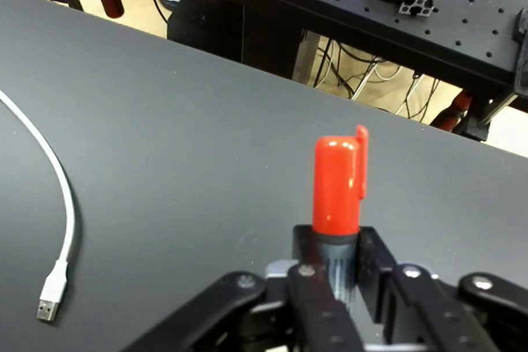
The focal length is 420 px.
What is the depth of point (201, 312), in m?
0.107
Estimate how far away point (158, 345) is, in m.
0.094
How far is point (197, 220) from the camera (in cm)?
31.7
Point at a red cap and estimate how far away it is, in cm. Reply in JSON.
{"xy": [339, 185], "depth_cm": 15.8}
